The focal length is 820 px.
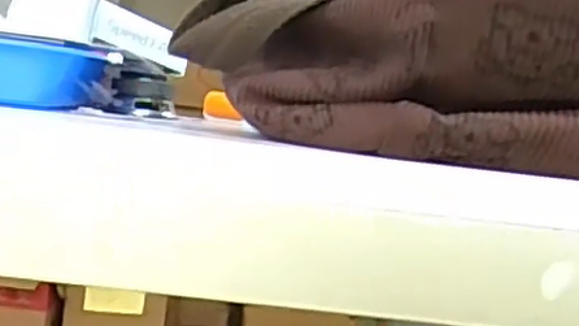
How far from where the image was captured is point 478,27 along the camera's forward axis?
30.1 centimetres

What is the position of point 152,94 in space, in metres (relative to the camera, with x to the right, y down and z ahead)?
(-0.090, -0.046, 0.536)

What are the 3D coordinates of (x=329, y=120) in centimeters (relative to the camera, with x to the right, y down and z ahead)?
(1.6, -1.8, 33.4)

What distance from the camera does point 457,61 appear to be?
307 millimetres

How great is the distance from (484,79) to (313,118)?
0.236 feet

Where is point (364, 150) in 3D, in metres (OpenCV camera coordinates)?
(0.030, -0.005, 0.324)

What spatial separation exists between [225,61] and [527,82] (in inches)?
5.37

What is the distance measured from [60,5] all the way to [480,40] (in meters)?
0.35

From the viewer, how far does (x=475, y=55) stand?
0.997ft

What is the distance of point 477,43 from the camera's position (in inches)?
11.89

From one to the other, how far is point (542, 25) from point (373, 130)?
7.4cm

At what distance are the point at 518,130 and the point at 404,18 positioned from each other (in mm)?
61

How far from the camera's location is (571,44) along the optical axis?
0.30 m

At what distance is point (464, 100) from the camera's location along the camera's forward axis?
12.44 inches

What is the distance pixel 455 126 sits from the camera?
1.015 feet

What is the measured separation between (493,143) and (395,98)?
0.137 feet

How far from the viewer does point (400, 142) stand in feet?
1.04

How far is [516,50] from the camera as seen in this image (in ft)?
0.99
